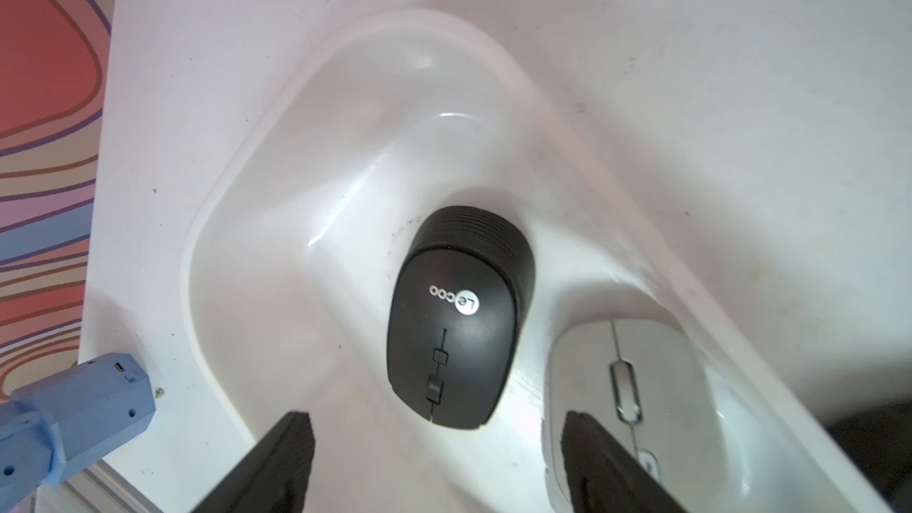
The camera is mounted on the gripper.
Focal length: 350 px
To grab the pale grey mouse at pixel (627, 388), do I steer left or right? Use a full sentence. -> For alignment with the pale grey mouse at pixel (627, 388), the direction of travel is right.
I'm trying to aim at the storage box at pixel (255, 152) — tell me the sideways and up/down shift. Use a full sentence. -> Aligning the claw with the storage box in the gripper's own frame takes 2.7 inches left and 2.1 inches up.
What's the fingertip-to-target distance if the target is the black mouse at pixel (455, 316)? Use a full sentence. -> Measured from the fingertips, the black mouse at pixel (455, 316) is 2.2 inches away.
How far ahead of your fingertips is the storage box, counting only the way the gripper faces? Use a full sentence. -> The approach depth from the fingertips to the storage box is about 2.8 inches.
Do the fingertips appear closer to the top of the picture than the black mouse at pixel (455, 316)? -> No.
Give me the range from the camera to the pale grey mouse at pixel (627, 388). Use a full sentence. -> The camera is separated from the pale grey mouse at pixel (627, 388) by 5.1 inches.
